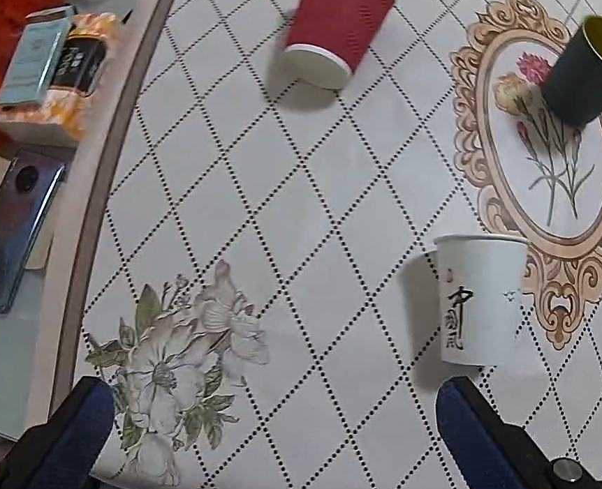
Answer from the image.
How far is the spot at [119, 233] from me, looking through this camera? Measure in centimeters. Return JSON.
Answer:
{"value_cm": 36.0}
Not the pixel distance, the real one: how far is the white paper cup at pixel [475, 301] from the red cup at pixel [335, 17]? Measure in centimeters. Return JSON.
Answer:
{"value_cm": 25.5}
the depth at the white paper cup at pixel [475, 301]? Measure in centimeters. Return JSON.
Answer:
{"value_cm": 27.9}
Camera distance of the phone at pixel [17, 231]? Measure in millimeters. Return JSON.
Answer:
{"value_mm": 356}
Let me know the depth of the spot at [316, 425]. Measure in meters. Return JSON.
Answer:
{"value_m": 0.316}
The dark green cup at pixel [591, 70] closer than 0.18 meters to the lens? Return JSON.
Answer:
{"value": false}
